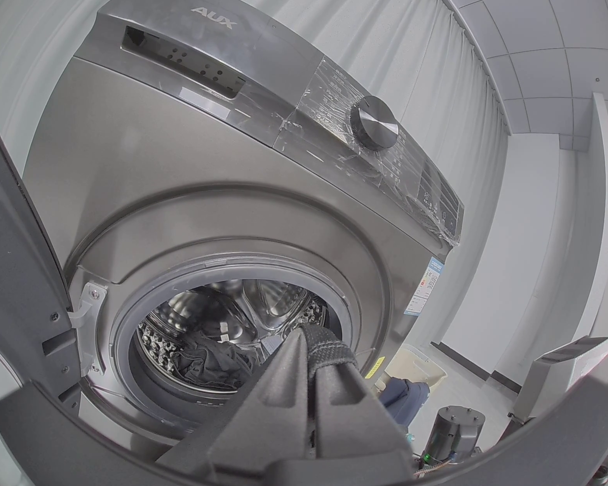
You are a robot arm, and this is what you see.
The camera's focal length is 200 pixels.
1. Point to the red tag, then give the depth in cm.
not found
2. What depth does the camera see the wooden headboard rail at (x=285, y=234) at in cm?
no wooden headboard rail in view
3. Can you tell if the washing machine at (x=244, y=181) is more than 26 cm away from the camera? Reply YES or NO.
NO
4. how far away is pixel (x=415, y=337) from the camera in this shot
I need it in cm.
162.7 cm
